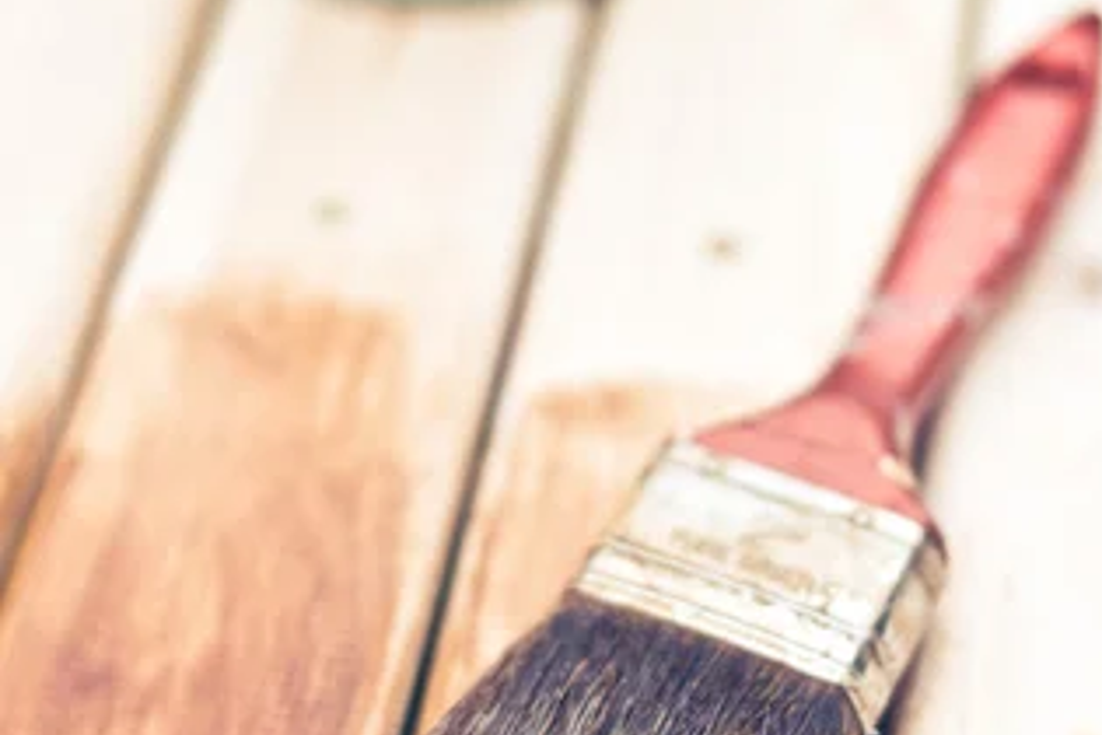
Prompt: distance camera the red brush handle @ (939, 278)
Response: Approximately 60.6 cm

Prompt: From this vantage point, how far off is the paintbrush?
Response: Approximately 54.3 cm

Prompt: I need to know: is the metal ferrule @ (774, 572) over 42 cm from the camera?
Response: Yes

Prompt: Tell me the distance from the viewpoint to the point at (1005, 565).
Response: Approximately 58.9 cm

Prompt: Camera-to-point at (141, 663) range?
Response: Approximately 57.2 cm

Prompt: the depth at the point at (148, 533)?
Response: Approximately 59.1 cm

